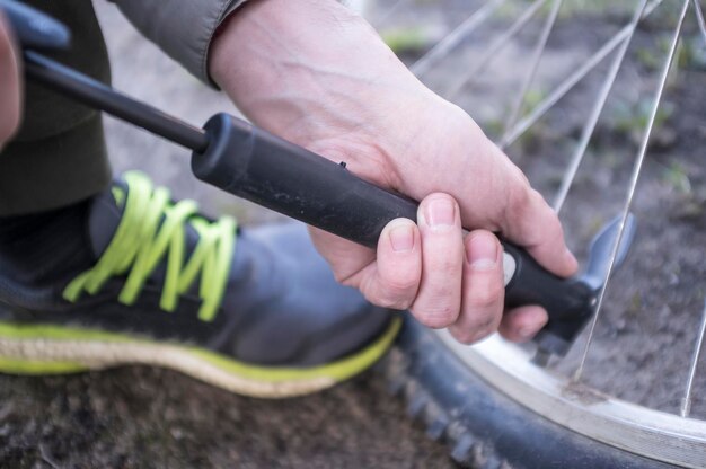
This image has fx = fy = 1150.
Question: Can u tell how long the black pump barrel at (361, 212) is
No need to be exact.
Answer: 7 inches

Question: will need to grip the black pump barrel at (361, 212), how wide is it
No need to be exact.
Answer: 1 inch

